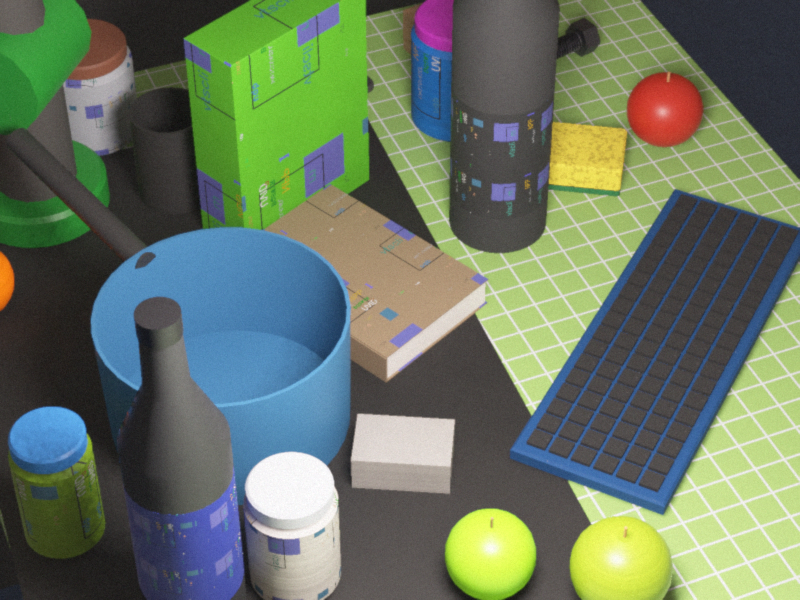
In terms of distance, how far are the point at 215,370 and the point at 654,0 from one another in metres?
2.197

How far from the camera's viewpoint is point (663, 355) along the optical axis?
1553mm

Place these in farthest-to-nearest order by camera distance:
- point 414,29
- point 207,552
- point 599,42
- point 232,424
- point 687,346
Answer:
point 599,42
point 414,29
point 687,346
point 232,424
point 207,552

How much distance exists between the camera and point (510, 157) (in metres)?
1.597

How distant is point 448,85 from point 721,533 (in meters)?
0.519

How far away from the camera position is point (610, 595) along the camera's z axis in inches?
52.74

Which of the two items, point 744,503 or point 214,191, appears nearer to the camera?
point 744,503

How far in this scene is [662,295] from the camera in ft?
5.268

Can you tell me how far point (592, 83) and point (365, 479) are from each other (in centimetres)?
56.7

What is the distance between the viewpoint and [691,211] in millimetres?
1690

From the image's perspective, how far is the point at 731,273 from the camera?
162.5 centimetres

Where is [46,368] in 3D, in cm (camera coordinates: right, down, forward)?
(-29.5, 5.7, 157.0)

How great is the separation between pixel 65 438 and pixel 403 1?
0.959 meters

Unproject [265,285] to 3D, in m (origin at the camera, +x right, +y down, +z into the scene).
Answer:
(-0.111, -0.012, 1.557)

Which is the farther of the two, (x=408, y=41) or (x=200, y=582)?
(x=408, y=41)

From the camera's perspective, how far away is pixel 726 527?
1.443m

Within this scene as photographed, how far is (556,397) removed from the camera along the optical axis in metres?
1.523
